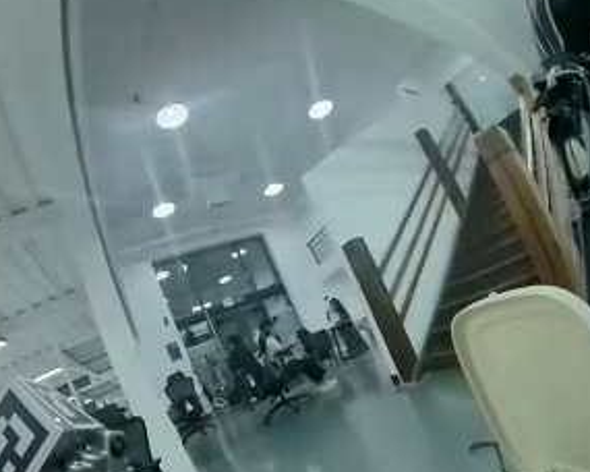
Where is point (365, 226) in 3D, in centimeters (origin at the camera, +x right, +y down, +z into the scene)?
(64.0, -10.0, 289.6)

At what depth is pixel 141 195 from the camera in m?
6.287

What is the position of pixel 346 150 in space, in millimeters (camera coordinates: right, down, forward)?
(525, -917, 3392)

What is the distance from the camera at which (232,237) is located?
7.715 m

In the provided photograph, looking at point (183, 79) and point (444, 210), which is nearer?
point (444, 210)

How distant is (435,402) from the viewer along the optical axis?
1.591 m

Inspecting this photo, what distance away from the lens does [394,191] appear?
11.038ft

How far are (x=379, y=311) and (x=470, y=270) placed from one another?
1.063 m

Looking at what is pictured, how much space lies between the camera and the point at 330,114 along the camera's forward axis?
22.250ft

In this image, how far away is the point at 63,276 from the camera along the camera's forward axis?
341.6cm

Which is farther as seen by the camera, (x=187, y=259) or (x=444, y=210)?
(x=187, y=259)

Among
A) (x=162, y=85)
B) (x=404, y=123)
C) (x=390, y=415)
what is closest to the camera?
(x=390, y=415)

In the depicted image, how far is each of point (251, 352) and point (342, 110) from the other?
5465 mm

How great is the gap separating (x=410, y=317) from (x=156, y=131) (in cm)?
516.3

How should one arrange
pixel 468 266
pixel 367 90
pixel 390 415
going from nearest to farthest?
pixel 390 415, pixel 468 266, pixel 367 90

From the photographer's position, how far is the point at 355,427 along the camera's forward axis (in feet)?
6.074

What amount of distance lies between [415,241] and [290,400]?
2.360 m

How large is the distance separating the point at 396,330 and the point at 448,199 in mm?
2160

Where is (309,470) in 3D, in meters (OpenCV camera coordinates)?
(0.049, 1.349, 1.466)

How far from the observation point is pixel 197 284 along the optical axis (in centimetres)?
707.6

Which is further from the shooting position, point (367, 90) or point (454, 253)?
point (367, 90)

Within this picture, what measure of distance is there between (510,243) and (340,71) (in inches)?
195.86

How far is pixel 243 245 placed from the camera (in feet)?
25.271
